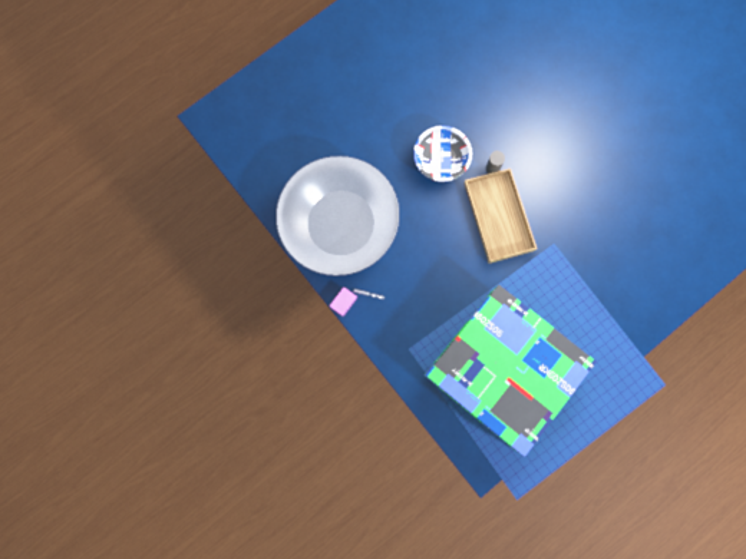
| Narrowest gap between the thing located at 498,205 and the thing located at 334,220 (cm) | 15.3 cm |
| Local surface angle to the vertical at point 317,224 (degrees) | 90 deg |
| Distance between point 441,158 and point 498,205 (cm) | 15.4 cm |
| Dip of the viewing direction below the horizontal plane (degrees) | 80 deg |
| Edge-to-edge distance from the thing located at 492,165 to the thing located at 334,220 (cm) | 20.1 cm |
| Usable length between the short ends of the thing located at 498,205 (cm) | 16.8 cm |
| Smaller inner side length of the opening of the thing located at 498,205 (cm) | 9.0 cm |
